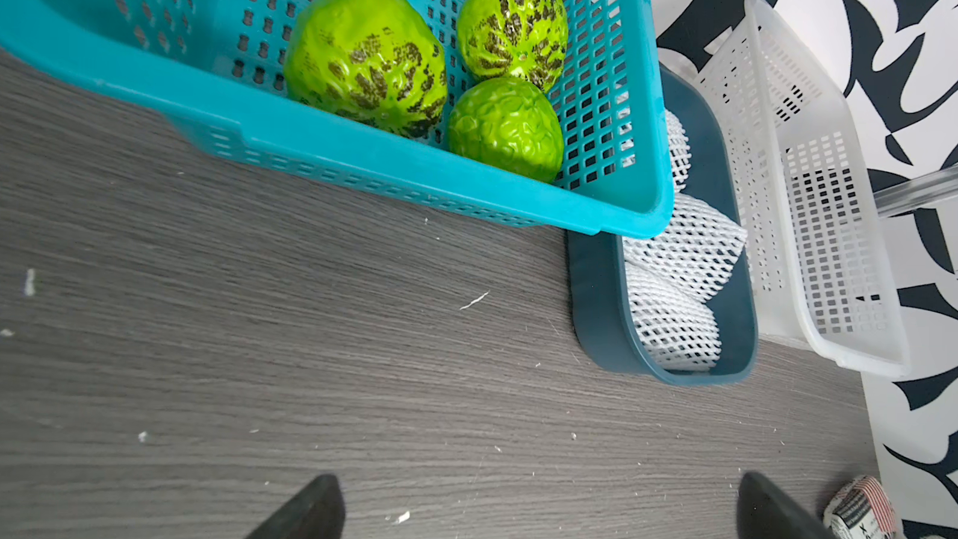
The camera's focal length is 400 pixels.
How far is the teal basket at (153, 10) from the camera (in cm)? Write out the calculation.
Physical span ~ 25.3 cm
Edge pixels: (63, 79), (660, 79)
Span in the image = 660 - 63 = 597 px
Depth = focal length * physical span / span in the image = 400 * 25.3 / 597 = 17.0 cm
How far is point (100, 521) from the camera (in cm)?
14.7
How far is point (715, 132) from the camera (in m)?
0.379
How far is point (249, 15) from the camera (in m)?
0.218
